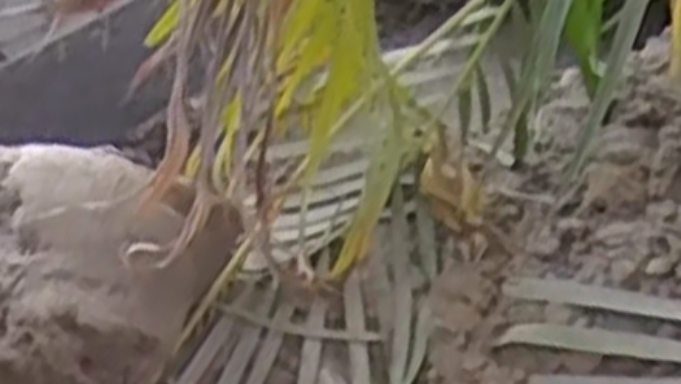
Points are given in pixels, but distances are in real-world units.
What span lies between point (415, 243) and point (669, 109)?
0.214 metres

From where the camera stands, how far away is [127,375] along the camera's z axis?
661 mm

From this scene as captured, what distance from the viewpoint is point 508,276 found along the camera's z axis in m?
0.774

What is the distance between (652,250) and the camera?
0.744m

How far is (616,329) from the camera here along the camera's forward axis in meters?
0.723

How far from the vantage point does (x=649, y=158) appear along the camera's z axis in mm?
828

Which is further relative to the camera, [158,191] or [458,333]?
[458,333]

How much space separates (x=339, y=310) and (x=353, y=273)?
0.032 m

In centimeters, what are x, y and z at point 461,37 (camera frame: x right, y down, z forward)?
(8.0, -10.1, 79.9)

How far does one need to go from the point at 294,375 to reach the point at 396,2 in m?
0.547

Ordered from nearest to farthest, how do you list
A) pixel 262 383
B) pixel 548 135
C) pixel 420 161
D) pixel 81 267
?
pixel 81 267
pixel 262 383
pixel 420 161
pixel 548 135

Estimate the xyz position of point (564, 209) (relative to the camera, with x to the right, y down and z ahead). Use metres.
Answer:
(0.147, 0.012, 0.804)

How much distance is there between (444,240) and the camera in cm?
81.0

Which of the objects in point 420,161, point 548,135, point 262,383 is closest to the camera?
point 262,383

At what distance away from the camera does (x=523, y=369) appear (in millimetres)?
740

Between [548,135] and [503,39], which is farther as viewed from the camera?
[548,135]

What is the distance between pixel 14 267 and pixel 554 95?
0.462 meters

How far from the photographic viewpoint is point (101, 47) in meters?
0.818

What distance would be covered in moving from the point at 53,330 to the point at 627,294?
0.337 m

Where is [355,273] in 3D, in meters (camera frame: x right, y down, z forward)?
(0.010, 0.054, 0.796)

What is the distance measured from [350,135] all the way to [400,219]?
73 mm

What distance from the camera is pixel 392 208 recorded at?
827 millimetres

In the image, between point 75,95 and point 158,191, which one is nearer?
point 158,191
